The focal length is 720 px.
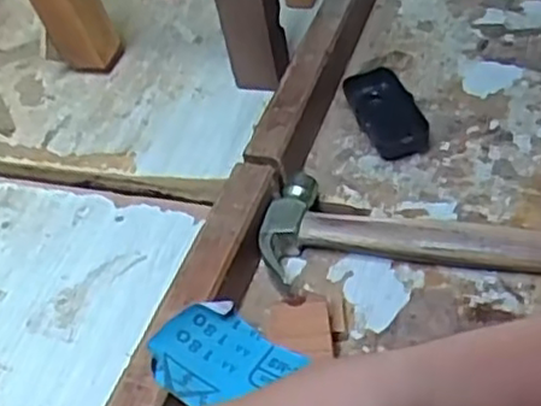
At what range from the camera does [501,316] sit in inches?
19.79

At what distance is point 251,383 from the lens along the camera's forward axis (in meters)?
0.468

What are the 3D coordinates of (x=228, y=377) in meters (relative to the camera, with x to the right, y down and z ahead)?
(-0.025, 0.111, 0.470)

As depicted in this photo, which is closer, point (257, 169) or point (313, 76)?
point (257, 169)

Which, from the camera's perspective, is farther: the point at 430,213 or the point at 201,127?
the point at 201,127

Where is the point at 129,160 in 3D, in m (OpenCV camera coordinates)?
(-0.123, -0.038, 0.714)

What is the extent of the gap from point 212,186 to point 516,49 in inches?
13.38

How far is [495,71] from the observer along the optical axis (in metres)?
0.707

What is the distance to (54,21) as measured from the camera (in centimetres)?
78.2

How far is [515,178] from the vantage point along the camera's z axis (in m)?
0.594

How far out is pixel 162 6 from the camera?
36.55 inches

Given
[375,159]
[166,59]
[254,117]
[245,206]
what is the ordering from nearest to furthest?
[245,206]
[375,159]
[254,117]
[166,59]

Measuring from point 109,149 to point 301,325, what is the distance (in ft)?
1.066

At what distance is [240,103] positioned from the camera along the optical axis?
751 mm

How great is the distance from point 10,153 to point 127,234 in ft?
0.611

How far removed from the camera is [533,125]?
25.26 inches

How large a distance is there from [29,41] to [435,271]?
0.570 meters

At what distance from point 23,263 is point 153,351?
0.680 ft

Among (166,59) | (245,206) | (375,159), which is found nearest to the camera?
(245,206)

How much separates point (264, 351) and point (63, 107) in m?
0.415

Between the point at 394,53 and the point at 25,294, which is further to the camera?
the point at 394,53

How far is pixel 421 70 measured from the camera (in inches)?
28.96

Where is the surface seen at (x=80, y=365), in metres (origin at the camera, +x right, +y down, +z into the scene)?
(-0.131, 0.117, 0.553)
